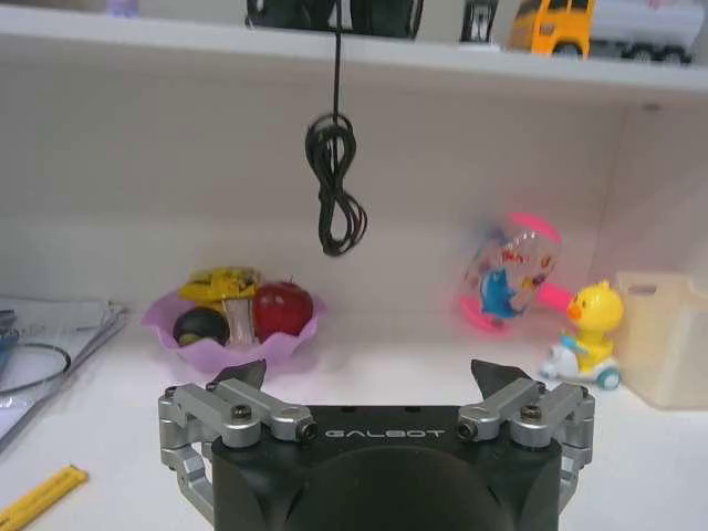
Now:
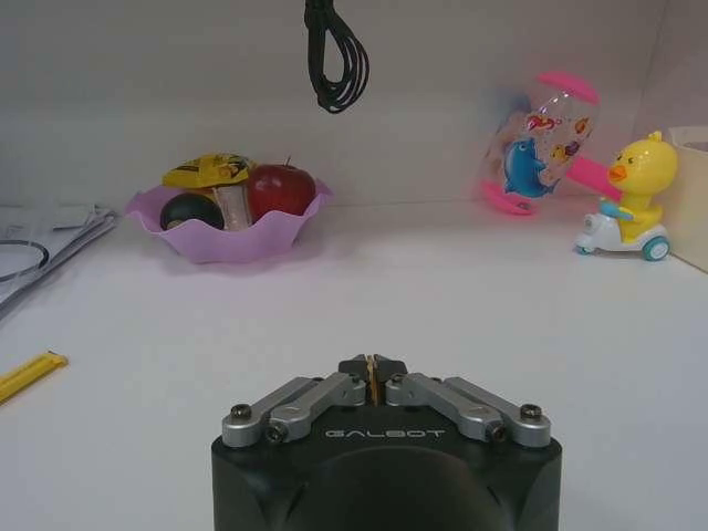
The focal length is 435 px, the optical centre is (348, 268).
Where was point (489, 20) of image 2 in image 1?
[469, 166]
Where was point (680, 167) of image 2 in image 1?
[626, 310]
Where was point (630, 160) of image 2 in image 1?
[583, 303]
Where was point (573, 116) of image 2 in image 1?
[539, 254]
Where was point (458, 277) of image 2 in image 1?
[436, 398]
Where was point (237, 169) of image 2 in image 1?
[245, 285]
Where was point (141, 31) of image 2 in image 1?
[171, 161]
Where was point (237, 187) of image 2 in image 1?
[243, 300]
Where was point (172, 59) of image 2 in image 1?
[195, 183]
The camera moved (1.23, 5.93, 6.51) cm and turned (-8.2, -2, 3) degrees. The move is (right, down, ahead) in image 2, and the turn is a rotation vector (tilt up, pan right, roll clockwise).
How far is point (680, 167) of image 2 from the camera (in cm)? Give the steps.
Match in image 1: (626, 310)
Lens distortion: small
Corrected for the turn = (626, 310) rotated by (8.2, 2, -3) degrees = (648, 233)
Parallax in y = 233 - 167 = 66 px
Pixels from centre = 233 - 268 = -35 px
Depth = (focal length * move down - pixels from centre * move ahead) / parallax = (435 * 5.93 - (-35) * 6.51) / 66 = (2579.55 - (-227.85)) / 66 = 2807.4 / 66 = 42.5 cm
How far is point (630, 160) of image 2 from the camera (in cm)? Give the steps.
Match in image 1: (583, 303)
Lens distortion: small
Corrected for the turn = (583, 303) rotated by (8.2, 2, -3) degrees = (603, 228)
Parallax in y = 228 - 160 = 68 px
Pixels from centre = 228 - 268 = -40 px
Depth = (focal length * move down - pixels from centre * move ahead) / parallax = (435 * 5.93 - (-40) * 6.51) / 68 = (2579.55 - (-260.4)) / 68 = 2839.95 / 68 = 41.8 cm
